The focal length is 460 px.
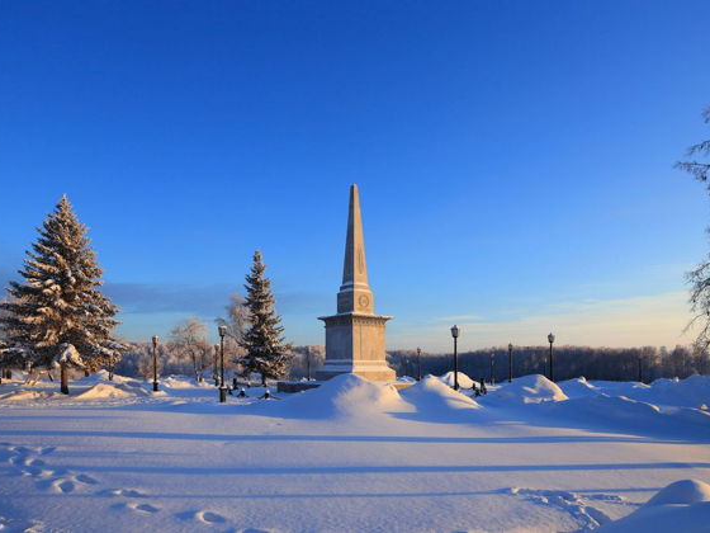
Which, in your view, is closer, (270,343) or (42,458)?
(42,458)

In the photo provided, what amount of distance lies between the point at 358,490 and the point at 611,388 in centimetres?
3409

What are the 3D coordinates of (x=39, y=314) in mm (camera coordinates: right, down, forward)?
(-16565, 2511, 24280)

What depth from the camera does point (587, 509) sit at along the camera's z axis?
19.1 ft

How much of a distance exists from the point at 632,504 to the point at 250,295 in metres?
35.1

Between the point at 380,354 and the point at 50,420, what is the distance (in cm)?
1760

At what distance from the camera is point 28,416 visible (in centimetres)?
1307

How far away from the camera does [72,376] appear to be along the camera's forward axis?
2194 inches

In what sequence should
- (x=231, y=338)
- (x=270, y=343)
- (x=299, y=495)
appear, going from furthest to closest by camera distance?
1. (x=231, y=338)
2. (x=270, y=343)
3. (x=299, y=495)

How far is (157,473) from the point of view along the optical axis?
7158 millimetres

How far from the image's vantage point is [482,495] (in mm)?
6249

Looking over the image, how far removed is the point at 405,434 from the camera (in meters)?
10.8

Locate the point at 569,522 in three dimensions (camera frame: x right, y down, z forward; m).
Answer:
(2.56, 3.04, 5.42)

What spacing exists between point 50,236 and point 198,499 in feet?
82.5

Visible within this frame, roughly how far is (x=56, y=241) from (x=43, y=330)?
5003mm

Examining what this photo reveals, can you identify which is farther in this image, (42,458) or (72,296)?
(72,296)

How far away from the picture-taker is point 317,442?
970 cm

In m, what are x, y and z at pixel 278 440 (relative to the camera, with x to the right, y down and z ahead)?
(-1.63, 3.72, 9.79)

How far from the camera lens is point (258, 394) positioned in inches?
1121

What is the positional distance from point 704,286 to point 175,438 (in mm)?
15487

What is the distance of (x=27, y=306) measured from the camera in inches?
950

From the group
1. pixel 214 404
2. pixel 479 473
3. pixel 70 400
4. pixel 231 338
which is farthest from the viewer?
pixel 231 338

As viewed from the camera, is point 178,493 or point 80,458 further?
point 80,458
